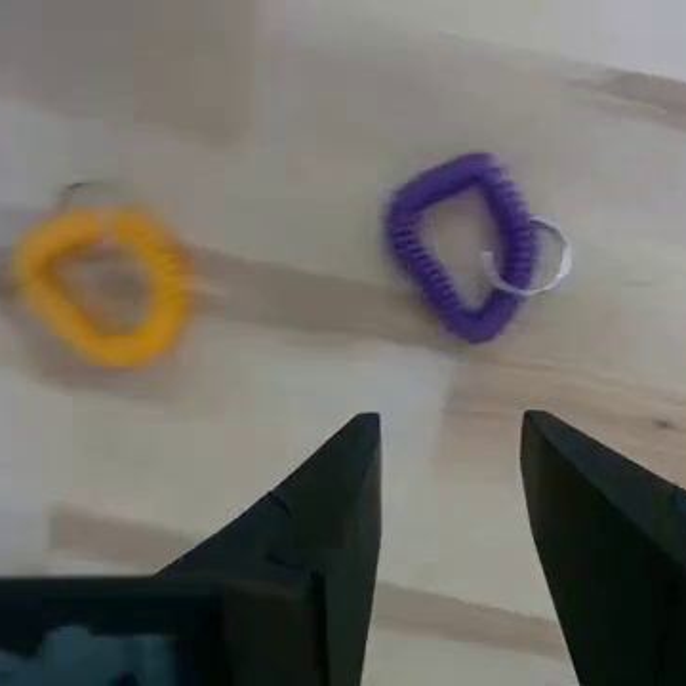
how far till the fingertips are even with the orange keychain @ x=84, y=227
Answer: roughly 9.8 cm
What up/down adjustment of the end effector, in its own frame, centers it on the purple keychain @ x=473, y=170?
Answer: up by 3.8 cm
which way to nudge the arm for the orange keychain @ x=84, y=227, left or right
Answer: left
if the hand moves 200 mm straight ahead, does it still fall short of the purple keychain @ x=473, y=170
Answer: no
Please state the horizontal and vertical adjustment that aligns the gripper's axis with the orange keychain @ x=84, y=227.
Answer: left by 11.2 cm, up by 2.0 cm
